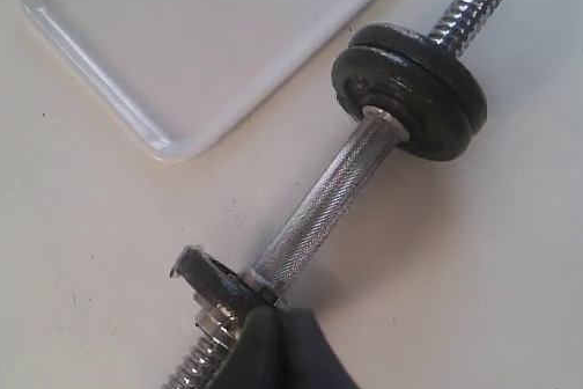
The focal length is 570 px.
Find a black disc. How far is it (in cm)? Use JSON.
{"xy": [385, 80], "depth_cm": 30.9}
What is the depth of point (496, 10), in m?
0.399
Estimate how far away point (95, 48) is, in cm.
42.2
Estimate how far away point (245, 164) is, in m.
0.388
